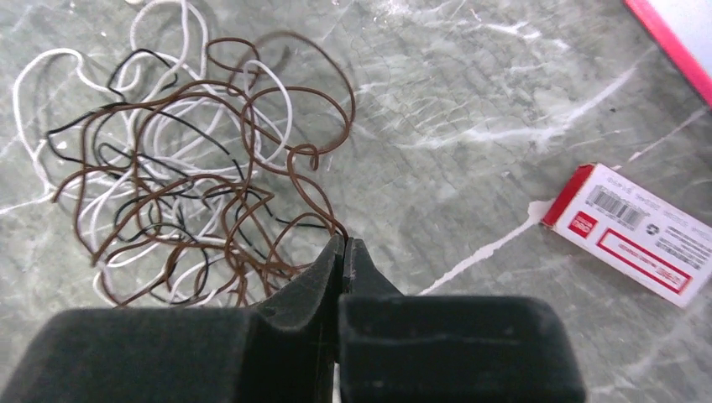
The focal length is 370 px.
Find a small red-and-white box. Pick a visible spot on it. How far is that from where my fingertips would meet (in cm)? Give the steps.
Where the fingertips would meet: at (348, 245), depth ≈ 14.9 cm
Small red-and-white box: at (606, 214), depth ≈ 16.8 cm
Ahead = object depth - fingertip depth = 16.8 - 14.9 = 1.9 cm
Right of the fingertips ≈ 11.9 cm
Down from the fingertips ≈ -1.2 cm
Distance = √(ahead² + right² + down²) = √(1.9² + 11.9² + (-1.2)²) = 12.1 cm
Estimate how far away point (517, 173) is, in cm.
18.7
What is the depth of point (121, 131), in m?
0.214
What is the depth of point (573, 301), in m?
0.186
